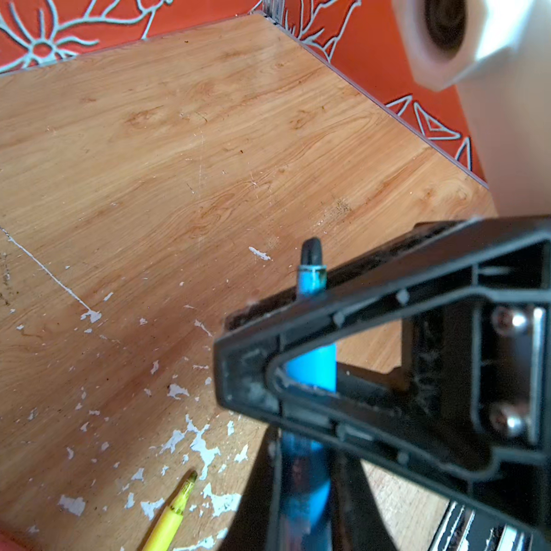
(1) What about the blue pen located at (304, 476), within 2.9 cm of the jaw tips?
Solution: yes
